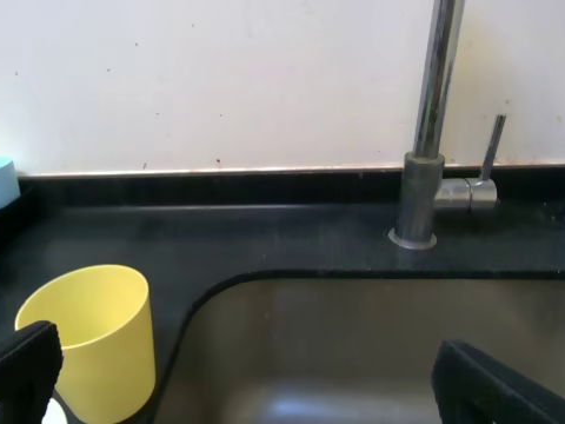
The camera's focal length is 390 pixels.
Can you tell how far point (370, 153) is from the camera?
Approx. 49.5 cm.

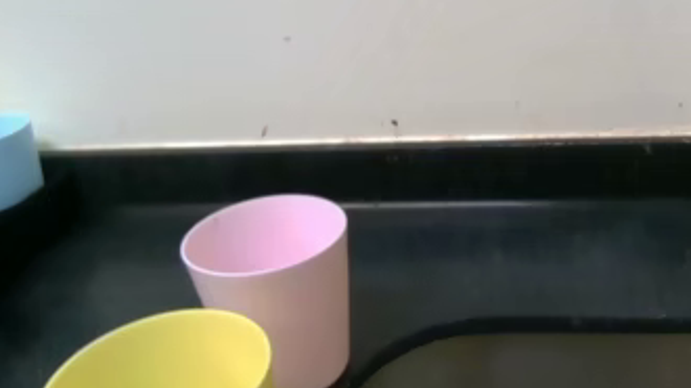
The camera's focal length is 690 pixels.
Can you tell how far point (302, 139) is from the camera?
Approx. 52.9 cm.

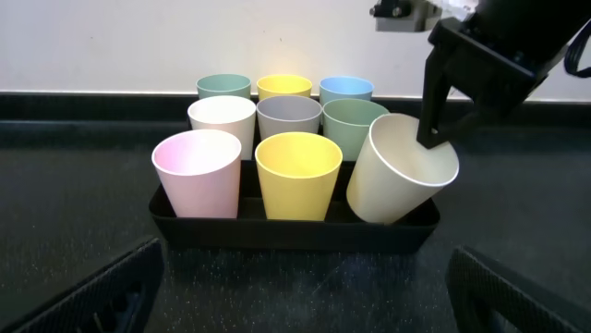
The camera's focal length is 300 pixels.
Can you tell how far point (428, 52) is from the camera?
Approx. 45.2 cm.

